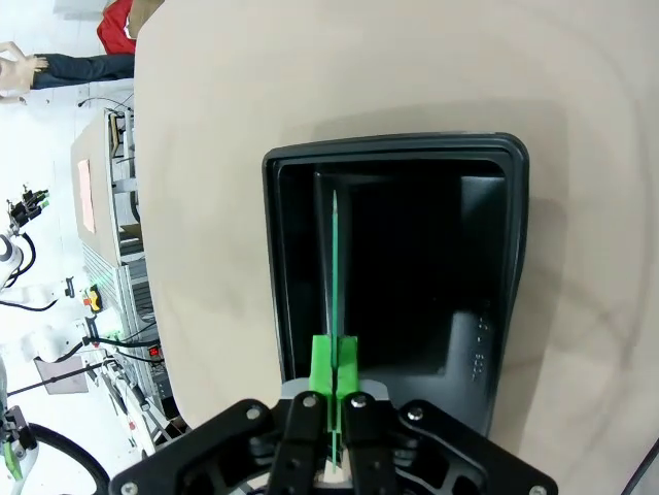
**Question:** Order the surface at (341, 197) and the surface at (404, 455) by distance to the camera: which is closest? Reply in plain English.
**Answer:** The closer one is the surface at (404, 455).

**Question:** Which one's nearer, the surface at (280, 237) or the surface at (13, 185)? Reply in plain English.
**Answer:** That's the surface at (280, 237).

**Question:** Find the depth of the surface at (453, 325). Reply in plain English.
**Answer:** I'd say 16.9 cm.

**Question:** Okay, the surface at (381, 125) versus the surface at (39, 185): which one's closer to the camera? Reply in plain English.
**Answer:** The surface at (381, 125) is closest.

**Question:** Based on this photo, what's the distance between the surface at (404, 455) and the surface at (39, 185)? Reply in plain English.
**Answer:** Best guess: 300.6 cm.

